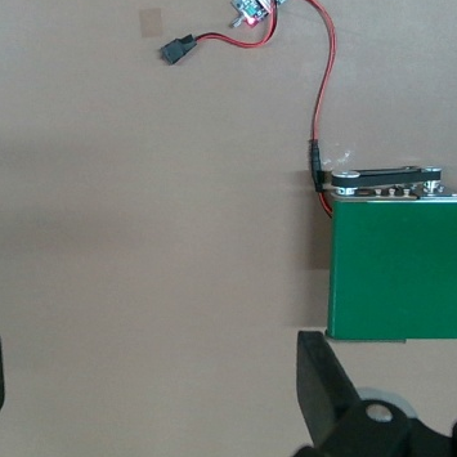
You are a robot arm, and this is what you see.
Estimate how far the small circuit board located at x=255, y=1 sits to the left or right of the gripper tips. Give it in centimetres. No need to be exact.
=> Approximately 8 cm to the right.
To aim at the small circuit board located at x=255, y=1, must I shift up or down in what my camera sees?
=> Up, in the camera frame.
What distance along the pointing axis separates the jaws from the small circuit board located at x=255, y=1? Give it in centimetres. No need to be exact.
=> About 38 cm.
